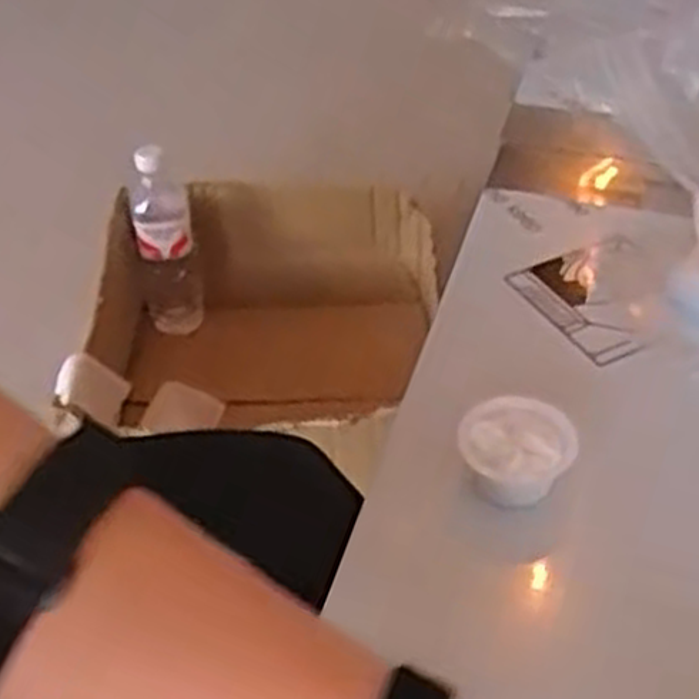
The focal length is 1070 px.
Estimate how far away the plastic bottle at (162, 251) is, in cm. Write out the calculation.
Edge pixels: (150, 143), (182, 335)
Actual size ≈ 22.6 cm
Size in the image = √((182 − 150)² + (335 − 143)²) = 195 px
Distance from the camera = focal length × actual size ÷ size in the image = 1070 × 22.6 ÷ 195 = 124.0 cm
